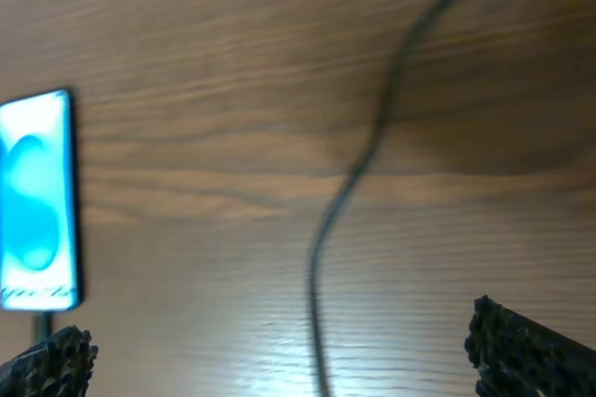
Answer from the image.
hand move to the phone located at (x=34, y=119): 16.9 centimetres left, 1.7 centimetres up, 20.5 centimetres forward
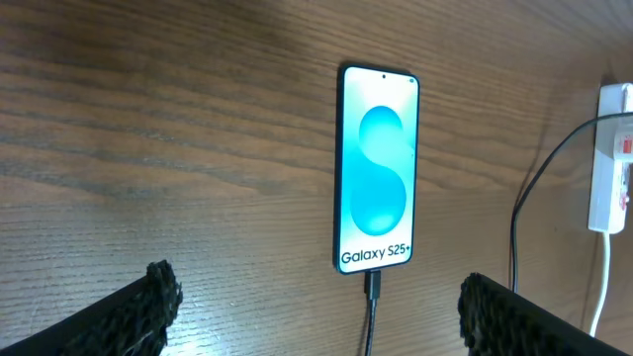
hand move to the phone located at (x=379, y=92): 4.7 centimetres right, 2.2 centimetres up, 18.0 centimetres forward
